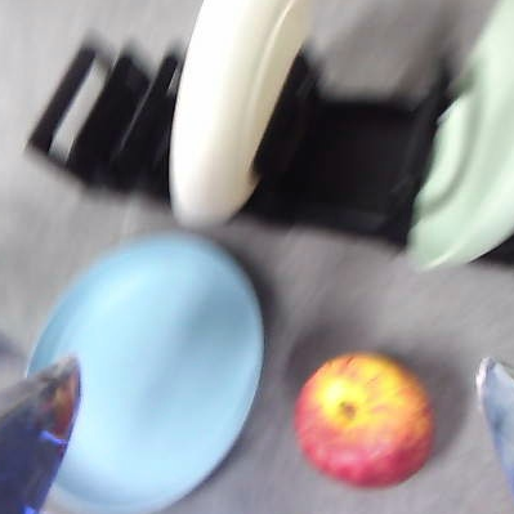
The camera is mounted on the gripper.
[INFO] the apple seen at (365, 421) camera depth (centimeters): 29.8
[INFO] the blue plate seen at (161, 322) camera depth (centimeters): 44.5
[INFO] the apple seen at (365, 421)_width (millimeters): 73
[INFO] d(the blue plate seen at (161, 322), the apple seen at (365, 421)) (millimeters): 203
